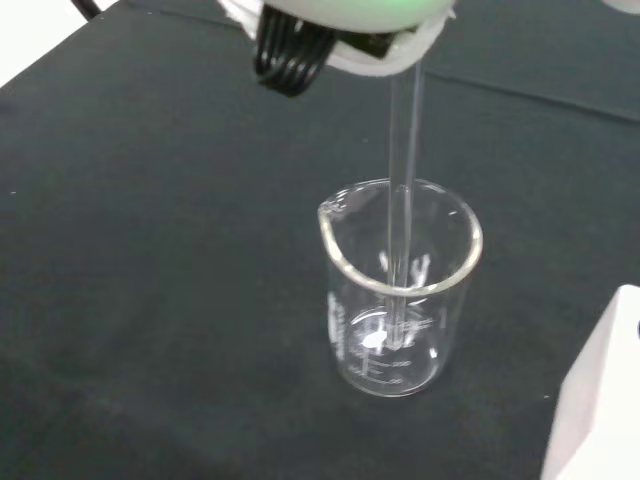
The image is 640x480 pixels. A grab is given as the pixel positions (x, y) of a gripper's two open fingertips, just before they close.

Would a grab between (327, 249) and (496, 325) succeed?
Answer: No

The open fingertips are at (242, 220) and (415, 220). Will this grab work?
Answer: No

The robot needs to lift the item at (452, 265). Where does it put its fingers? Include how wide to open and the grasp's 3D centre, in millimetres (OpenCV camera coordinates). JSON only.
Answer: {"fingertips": [[298, 259], [491, 282]], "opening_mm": 90, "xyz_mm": [33, 14, 286]}

